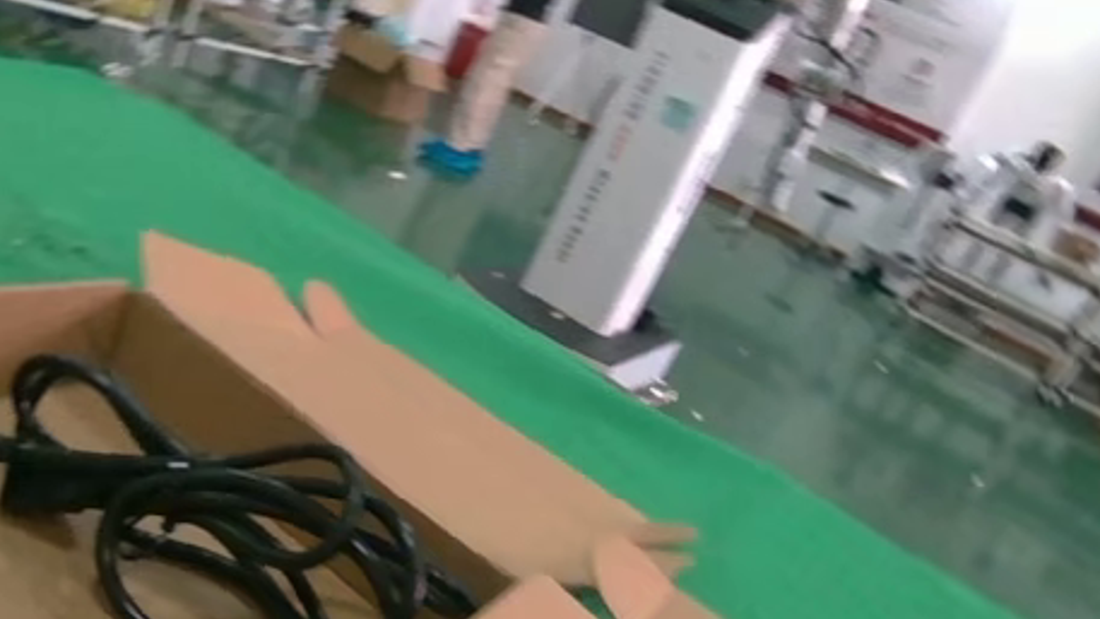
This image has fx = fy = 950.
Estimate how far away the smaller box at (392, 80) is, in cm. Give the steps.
Real span ≈ 58.2 cm
Opposite edges: (338, 59), (429, 96)
Apparent span = √((429 - 338)² + (96 - 59)²) = 98 px
Depth = focal length × real span / apparent span = 950 × 58.2 / 98 = 564.2 cm
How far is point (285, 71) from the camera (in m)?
5.557
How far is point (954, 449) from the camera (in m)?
3.949
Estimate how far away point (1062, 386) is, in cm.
568.2
